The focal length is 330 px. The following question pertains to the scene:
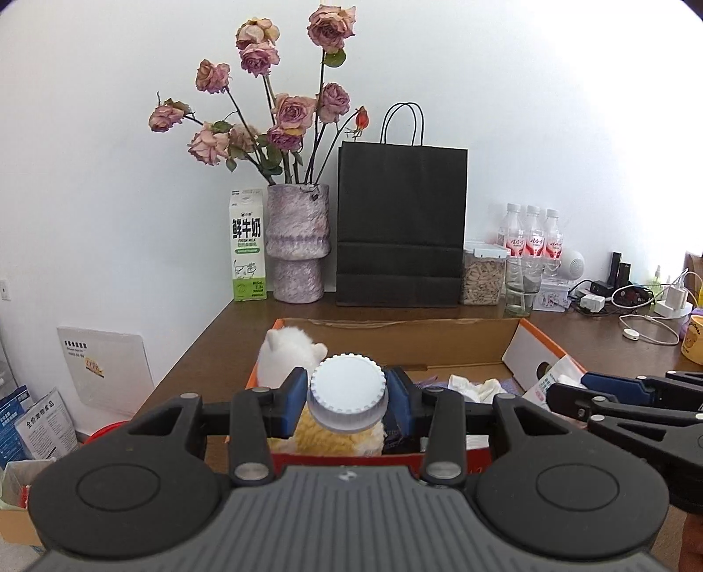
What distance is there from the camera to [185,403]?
0.284 ft

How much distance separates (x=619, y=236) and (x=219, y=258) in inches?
44.75

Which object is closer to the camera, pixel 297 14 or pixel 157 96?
pixel 297 14

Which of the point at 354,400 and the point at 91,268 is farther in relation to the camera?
the point at 91,268

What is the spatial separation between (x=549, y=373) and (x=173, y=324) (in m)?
0.863

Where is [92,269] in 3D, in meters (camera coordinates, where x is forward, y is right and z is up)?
(0.759, -0.763, 0.072)

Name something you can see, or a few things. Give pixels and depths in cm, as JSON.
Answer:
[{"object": "red cardboard box", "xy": [545, 348], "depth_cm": 34.5}, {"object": "black paper bag", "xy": [402, 229], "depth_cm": 63.0}, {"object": "white ridged cap", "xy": [347, 383], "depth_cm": 14.1}, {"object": "milk carton", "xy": [247, 251], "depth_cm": 65.3}]

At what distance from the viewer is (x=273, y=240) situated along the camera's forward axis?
63.7 cm

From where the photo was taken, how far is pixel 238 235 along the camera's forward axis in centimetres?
64.0

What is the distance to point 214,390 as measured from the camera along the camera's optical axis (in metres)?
0.367

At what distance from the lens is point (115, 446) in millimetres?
56

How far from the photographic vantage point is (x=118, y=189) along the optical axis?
2.280 feet

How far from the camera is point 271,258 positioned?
684 mm

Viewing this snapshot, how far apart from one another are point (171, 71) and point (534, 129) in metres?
0.939

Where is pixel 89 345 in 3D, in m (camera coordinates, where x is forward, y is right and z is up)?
(0.827, -0.859, -0.169)

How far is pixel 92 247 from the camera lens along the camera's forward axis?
0.739 meters

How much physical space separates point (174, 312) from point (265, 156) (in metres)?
0.490
